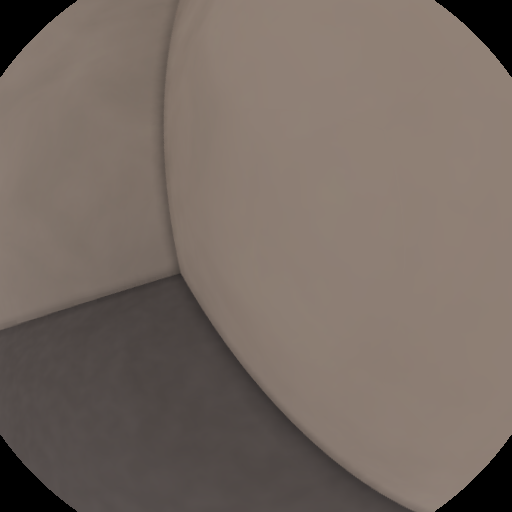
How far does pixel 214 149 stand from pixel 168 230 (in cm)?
45.8

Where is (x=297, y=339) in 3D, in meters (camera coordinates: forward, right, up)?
(0.155, 0.037, -0.075)

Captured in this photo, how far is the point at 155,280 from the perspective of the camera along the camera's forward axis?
0.61m

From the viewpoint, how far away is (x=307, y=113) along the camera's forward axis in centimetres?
8.6

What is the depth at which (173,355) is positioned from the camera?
1.119 feet

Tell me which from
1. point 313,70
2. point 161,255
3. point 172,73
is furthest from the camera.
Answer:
point 161,255

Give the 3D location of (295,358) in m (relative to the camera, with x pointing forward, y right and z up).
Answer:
(0.165, 0.039, -0.102)

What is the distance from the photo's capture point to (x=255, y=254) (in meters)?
0.18

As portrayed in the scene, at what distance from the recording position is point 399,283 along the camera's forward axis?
7.2 cm

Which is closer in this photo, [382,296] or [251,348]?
[382,296]

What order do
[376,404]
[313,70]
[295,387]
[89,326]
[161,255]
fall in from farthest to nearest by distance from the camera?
1. [161,255]
2. [89,326]
3. [295,387]
4. [376,404]
5. [313,70]

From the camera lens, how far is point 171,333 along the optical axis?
15.68 inches

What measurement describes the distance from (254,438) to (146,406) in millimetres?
199

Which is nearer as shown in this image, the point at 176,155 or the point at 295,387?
the point at 295,387

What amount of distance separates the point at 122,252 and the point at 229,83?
57.5 cm

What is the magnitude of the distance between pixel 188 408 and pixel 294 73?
1.437 ft

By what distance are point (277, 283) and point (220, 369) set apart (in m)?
0.27

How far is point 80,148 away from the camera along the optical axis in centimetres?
30.6

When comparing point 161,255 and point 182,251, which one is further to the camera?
point 161,255

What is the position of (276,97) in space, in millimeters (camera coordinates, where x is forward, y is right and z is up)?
(98, 14, 111)

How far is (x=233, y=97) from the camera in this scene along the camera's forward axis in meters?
0.14

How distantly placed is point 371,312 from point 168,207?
0.61 m

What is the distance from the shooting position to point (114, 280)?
512mm
